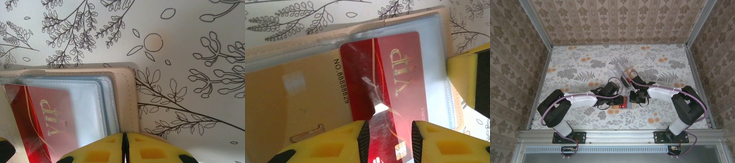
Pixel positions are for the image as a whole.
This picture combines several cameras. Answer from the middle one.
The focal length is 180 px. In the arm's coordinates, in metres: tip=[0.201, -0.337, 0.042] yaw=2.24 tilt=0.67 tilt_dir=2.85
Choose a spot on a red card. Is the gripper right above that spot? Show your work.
Red card: pixel (385, 76)
Where the gripper would land: (374, 118)
Error right in the picture: about 0.008 m
Error up in the picture: about 0.024 m
Picture right, in the arm's axes = (cos(yaw), sin(yaw)) = (cos(2.24), sin(2.24)) = (-0.620, 0.784)
Picture up, in the arm's axes = (-sin(yaw), cos(yaw)) = (-0.784, -0.620)
Move = error right * picture right + error up * picture up = 0.008 * (-0.620, 0.784) + 0.024 * (-0.784, -0.620) = (-0.024, -0.009) m
New position = tip + move = (0.201, -0.337) + (-0.024, -0.009) = (0.177, -0.346) m
Distance to move = sqrt((-0.024)^2 + (-0.009)^2) = 0.026 m
Lined up (within 0.02 m)? 0.026 >= 0.02, so no
